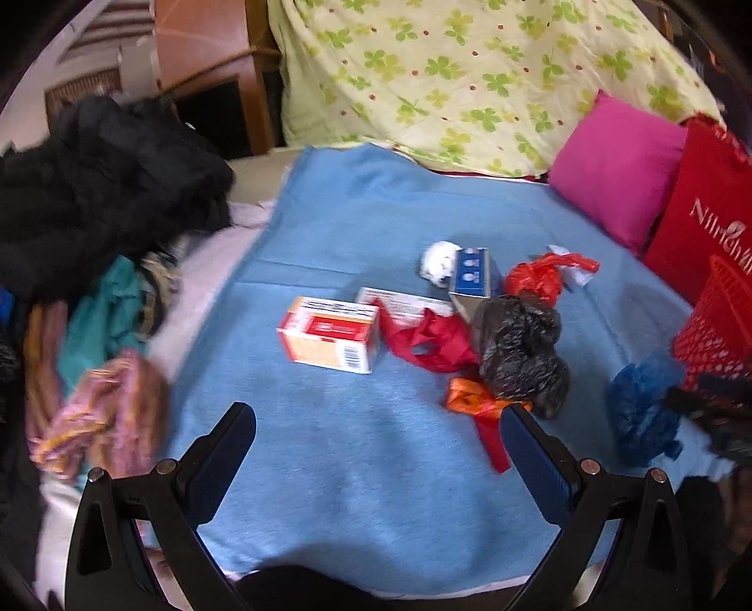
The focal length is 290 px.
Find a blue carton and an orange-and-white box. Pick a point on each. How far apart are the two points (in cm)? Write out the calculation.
Blue carton: pixel (476, 278), depth ≈ 26.9 cm
Orange-and-white box: pixel (330, 333), depth ≈ 22.6 cm
Gap across the image ≈ 14.4 cm
Depth gap = 26.9 - 22.6 = 4.3 cm
Total distance = √(gap across the image² + depth gap²) = √(14.4² + 4.3²) = 15.0 cm
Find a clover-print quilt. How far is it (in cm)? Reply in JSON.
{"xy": [471, 85], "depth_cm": 67.2}
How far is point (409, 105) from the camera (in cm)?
68.9
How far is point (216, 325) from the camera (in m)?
0.293
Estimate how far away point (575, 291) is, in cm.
30.0
